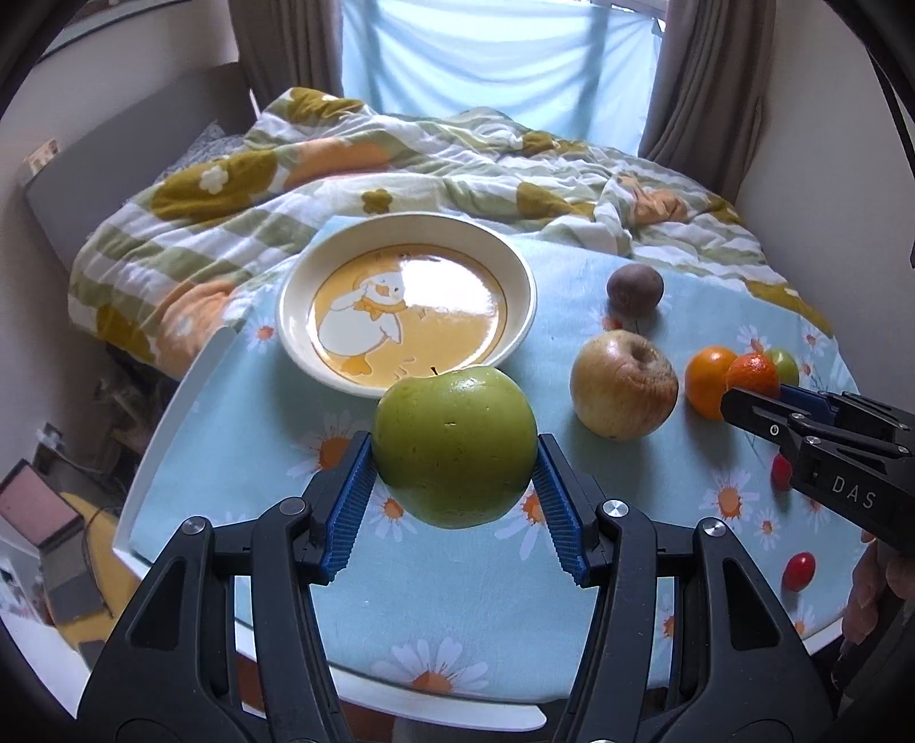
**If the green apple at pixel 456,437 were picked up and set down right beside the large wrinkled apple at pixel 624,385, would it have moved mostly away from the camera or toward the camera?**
Away from the camera.

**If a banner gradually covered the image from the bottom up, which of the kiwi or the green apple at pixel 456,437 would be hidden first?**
The green apple.

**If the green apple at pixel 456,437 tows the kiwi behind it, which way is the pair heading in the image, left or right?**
Left.

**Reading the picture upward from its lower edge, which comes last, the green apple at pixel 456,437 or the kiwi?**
The kiwi.

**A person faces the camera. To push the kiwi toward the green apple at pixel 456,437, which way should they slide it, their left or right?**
Right.

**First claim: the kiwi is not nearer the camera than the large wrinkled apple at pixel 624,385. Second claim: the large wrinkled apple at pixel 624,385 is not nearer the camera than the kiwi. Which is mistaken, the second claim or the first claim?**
The second claim.

